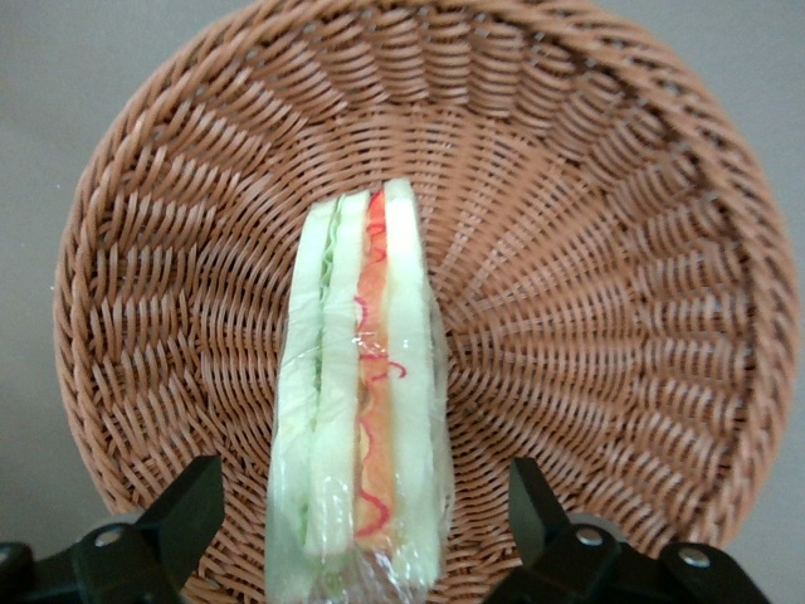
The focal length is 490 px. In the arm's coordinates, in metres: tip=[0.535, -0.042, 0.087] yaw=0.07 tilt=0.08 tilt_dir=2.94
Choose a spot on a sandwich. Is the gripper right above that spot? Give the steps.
Sandwich: pixel (359, 415)
Spot straight below the gripper: (369, 464)
Offset right in the image ≈ 0.001 m
Offset up in the image ≈ 0.024 m
Image right, in the arm's axes = (cos(yaw), sin(yaw)) = (cos(0.07), sin(0.07)) = (0.998, 0.070)
Image up, in the arm's axes = (-sin(yaw), cos(yaw)) = (-0.070, 0.998)
Move = offset right × image right + offset up × image up = 0.001 × (0.998, 0.070) + 0.024 × (-0.070, 0.998) = (-0.001, 0.024) m
New position = tip + move = (0.535, -0.042) + (-0.001, 0.024) = (0.534, -0.018) m
Distance to move = √((-0.001)² + 0.024²) = 0.024 m
Lined up (within 0.02 m)? 0.024 ≥ 0.02, so no
